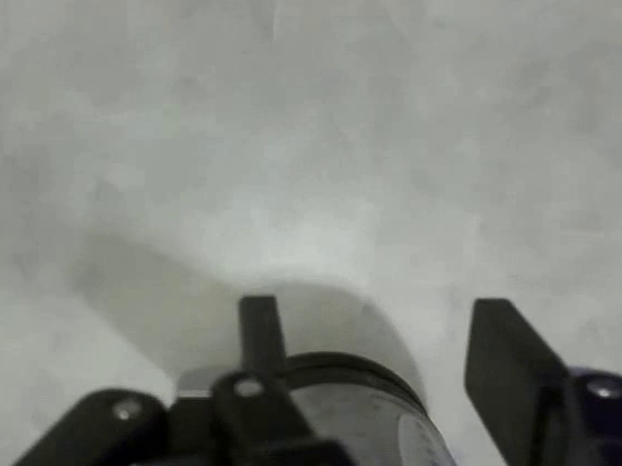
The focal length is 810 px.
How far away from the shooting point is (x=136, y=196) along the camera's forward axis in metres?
0.50

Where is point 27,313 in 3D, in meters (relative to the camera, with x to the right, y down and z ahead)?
(-0.183, 0.052, 0.507)

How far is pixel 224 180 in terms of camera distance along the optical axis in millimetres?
501

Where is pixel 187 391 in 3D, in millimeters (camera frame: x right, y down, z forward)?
(-83, 106, 531)

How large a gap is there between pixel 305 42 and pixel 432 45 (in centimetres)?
7.6

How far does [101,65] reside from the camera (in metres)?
0.47

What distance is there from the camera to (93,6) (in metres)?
0.46

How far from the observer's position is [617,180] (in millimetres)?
532

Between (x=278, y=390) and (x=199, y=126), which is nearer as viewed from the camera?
(x=278, y=390)

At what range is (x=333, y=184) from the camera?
1.677 feet

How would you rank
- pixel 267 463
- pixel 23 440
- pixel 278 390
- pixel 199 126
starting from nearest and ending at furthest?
pixel 267 463
pixel 278 390
pixel 199 126
pixel 23 440

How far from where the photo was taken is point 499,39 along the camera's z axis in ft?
1.63

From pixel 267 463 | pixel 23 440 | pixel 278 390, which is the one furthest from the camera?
pixel 23 440

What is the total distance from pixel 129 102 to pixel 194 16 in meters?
0.06

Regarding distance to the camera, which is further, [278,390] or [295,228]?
[295,228]

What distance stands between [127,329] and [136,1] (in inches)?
8.09

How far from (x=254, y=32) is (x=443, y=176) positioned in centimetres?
14.7

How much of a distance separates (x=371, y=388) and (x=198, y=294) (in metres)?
0.12

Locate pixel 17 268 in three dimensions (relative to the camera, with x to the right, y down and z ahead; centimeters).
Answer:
(-18.7, 2.3, 49.9)

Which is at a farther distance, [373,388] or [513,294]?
[513,294]

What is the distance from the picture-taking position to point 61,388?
1.723ft

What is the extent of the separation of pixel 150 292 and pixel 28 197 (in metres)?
0.10

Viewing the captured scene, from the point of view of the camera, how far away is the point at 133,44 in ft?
1.55
